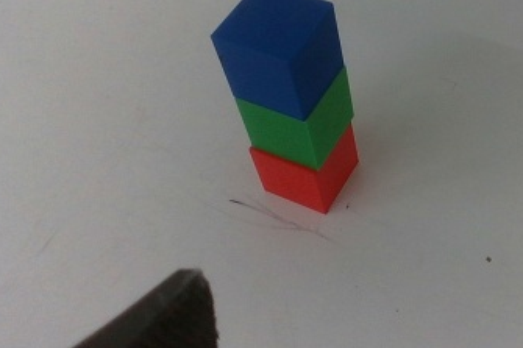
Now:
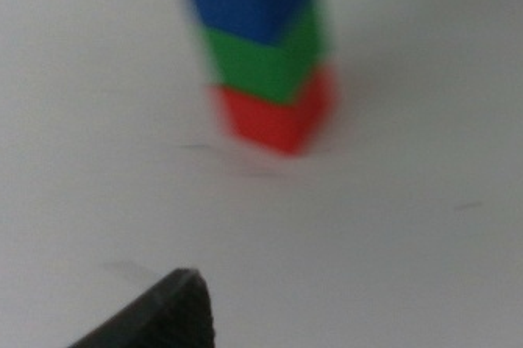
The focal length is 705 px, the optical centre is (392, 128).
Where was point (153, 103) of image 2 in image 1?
[193, 162]
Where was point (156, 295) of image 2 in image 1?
on the gripper
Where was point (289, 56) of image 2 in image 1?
[318, 126]
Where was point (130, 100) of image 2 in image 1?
[172, 159]
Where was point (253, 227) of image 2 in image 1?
[288, 278]
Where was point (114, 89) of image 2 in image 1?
[157, 149]
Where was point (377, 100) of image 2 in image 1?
[398, 154]
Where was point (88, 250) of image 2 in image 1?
hidden
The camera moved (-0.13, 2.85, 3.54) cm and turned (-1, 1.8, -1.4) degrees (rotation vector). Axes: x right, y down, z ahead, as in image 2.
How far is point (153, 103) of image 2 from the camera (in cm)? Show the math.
In image 1: (193, 162)
Lens distortion: small
Corrected for the turn = (193, 162) rotated by (1, -1.8, 1.4) degrees = (168, 145)
Parallax in y = 145 - 103 = 42 px
Pixels from centre = 145 - 128 = 17 px
Depth = (focal length * move down - pixels from centre * move ahead) / parallax = (705 * 2.85 - 17 * 3.54) / 42 = (2009.25 - 60.18) / 42 = 1949.07 / 42 = 46.4 cm
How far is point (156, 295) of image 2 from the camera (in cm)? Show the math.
In image 1: it moves with the camera, so can't triangulate
Estimated depth ≈ 10.2 cm
